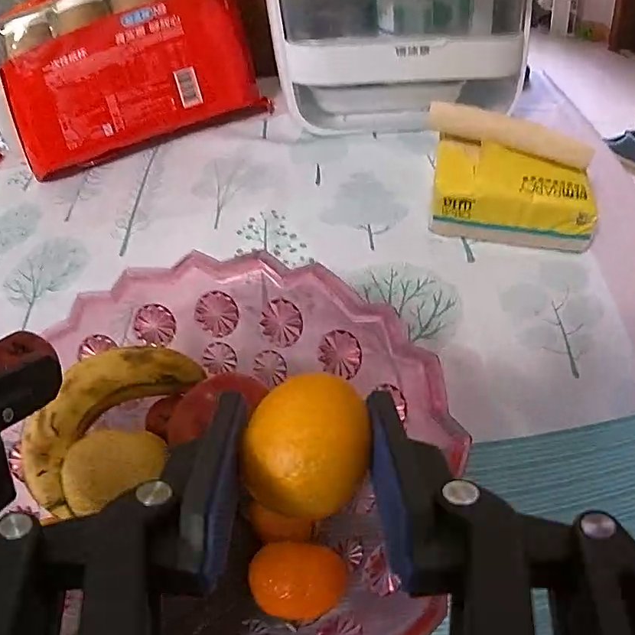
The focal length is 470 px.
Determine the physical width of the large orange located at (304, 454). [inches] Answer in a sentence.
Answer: I'd estimate 1.1 inches.
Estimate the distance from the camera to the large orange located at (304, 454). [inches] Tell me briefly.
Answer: Roughly 3.8 inches from the viewpoint.
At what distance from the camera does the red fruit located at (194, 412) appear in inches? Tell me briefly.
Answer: Depth: 8.9 inches.
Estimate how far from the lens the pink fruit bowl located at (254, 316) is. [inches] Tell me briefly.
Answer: Estimated at 11.4 inches.
